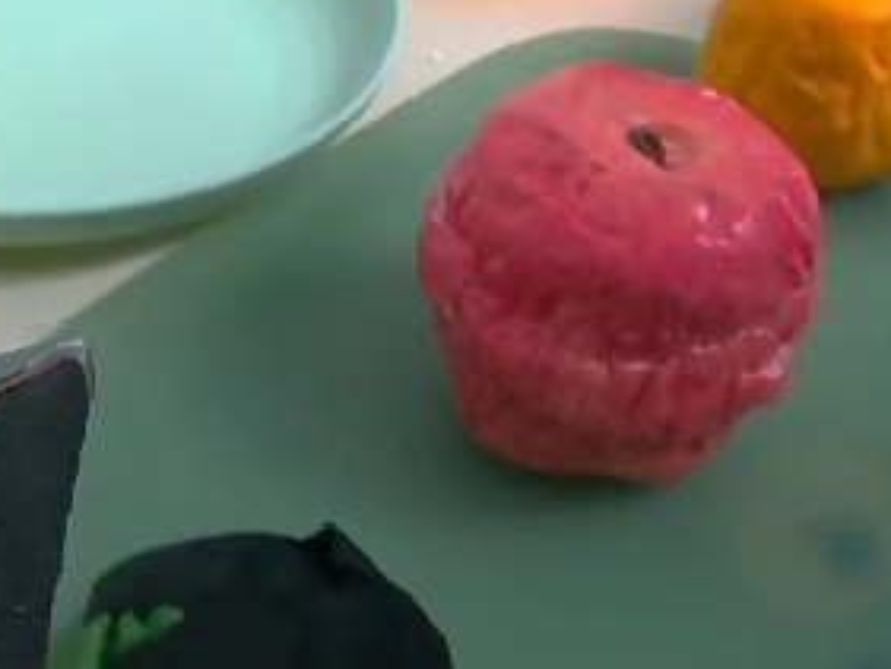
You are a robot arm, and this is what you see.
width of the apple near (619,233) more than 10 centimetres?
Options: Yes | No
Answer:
No
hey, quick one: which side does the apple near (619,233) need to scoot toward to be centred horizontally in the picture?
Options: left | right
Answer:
left
